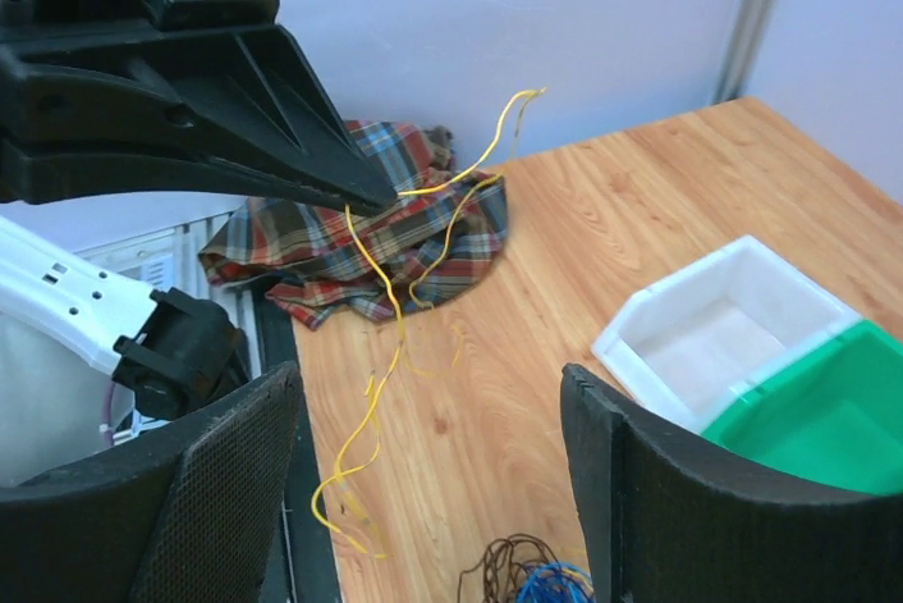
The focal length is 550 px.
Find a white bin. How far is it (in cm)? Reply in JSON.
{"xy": [736, 314], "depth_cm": 55.4}
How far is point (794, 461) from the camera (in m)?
0.455
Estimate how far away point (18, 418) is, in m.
0.548
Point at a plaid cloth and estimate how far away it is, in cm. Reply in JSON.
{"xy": [284, 240], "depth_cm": 59.7}
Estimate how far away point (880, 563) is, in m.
0.043
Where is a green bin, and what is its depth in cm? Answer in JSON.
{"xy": [860, 421], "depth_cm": 47.1}
